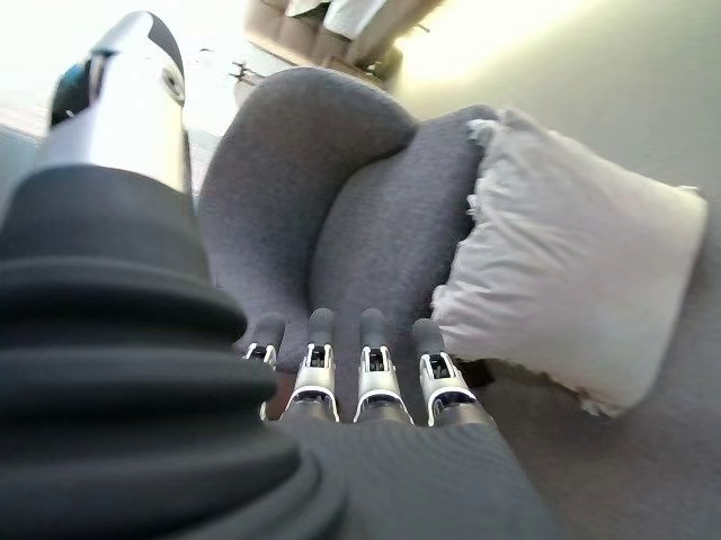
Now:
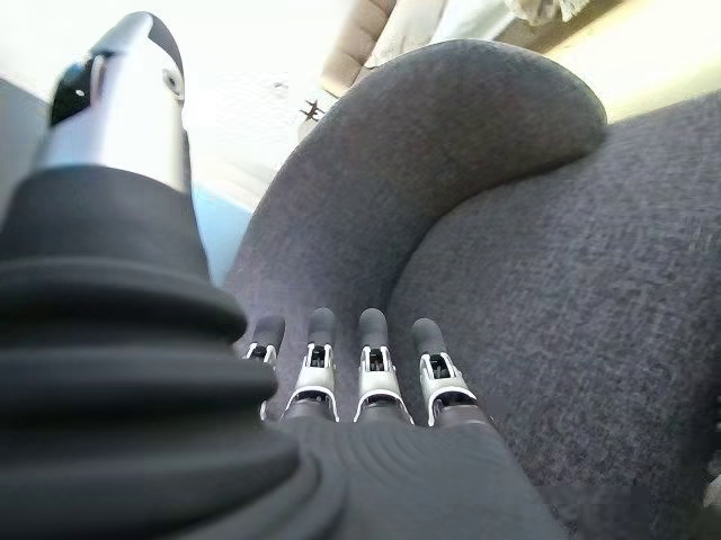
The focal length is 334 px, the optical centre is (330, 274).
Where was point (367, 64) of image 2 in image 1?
[288, 12]
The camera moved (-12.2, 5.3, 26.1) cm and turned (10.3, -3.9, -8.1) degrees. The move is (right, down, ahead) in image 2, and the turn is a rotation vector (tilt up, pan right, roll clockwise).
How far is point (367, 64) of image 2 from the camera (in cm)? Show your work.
Same point in image 1: (288, 12)
Lens distortion: small
With the camera's turn undone = (288, 12) rotated by (-10.3, 3.9, 8.1) degrees = (343, 97)
Shift in y = 97 - 64 = 33 px
Pixels from centre = 97 - 274 = -177 px
Depth = (focal length * move down - pixels from centre * move ahead) / shift = (334 * 5.3 - (-177) * 26.1) / 33 = (1770.2 - (-4619.7)) / 33 = 6389.9 / 33 = 193.6 cm
